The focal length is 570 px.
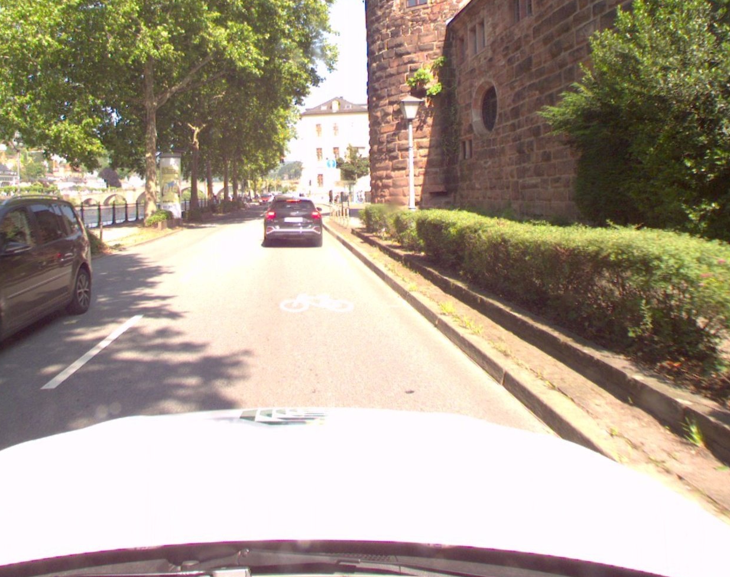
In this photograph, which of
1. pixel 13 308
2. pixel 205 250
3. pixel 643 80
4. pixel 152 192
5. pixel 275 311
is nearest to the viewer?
pixel 13 308

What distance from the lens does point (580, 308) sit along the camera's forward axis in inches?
203

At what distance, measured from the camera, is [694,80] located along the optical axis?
834 centimetres

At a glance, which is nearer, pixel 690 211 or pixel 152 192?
pixel 690 211

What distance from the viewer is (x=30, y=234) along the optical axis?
6547 millimetres

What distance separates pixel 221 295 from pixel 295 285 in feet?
4.77

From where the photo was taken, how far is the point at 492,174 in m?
22.0

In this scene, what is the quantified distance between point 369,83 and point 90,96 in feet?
44.7

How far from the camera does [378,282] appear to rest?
10372 mm

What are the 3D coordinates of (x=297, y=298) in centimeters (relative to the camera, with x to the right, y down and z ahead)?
(-106, 14, 862)

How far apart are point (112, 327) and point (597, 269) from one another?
17.1 feet

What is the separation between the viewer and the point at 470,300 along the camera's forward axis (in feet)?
24.1

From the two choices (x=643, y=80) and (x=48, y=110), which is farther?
(x=48, y=110)

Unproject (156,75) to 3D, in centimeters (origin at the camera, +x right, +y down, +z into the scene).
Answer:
(-1146, -1136, 2879)

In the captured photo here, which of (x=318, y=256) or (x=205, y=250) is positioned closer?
(x=318, y=256)

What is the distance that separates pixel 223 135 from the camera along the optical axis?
5015cm

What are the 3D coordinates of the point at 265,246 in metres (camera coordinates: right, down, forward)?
(-3.01, -1.20, 16.74)

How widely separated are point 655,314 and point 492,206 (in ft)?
59.3

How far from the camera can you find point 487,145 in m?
22.3

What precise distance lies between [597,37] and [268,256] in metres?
8.83

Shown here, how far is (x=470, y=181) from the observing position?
2462 cm

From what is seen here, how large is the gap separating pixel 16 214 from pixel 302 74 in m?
24.1

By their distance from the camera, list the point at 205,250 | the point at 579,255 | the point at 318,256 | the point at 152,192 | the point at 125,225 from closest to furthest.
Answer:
the point at 579,255, the point at 318,256, the point at 205,250, the point at 152,192, the point at 125,225
